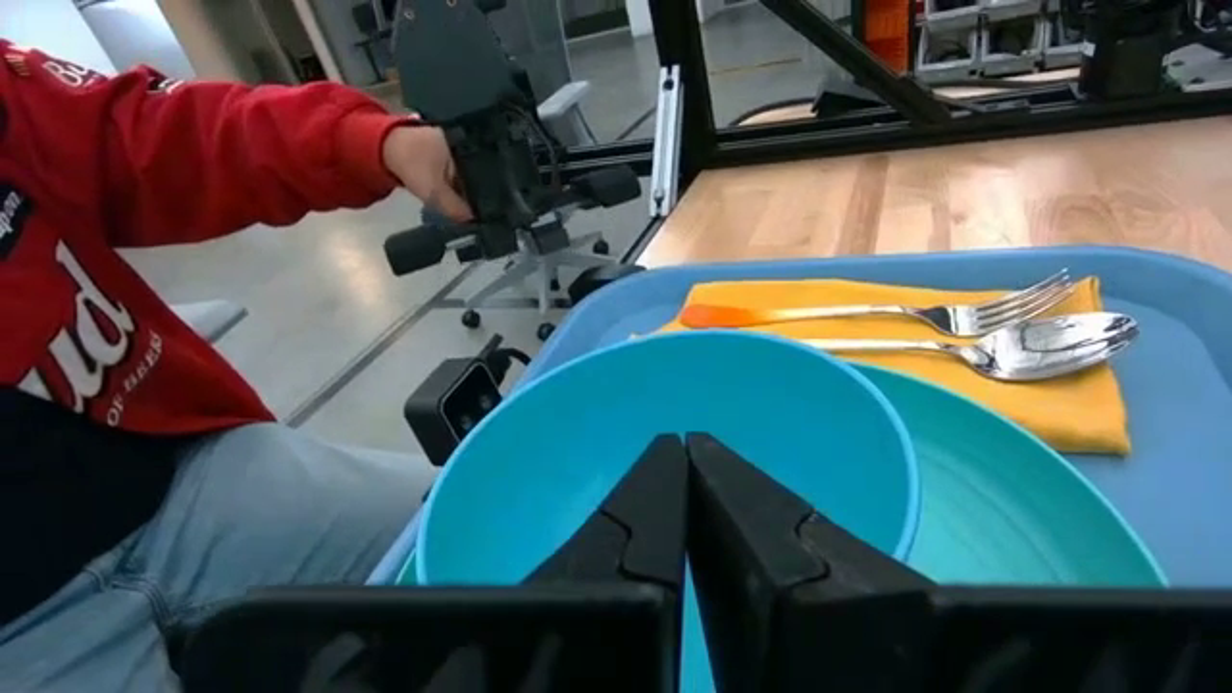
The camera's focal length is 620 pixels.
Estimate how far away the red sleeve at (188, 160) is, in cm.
45.2
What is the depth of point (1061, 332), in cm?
27.8
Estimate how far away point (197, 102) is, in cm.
46.5
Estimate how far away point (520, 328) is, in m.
2.187
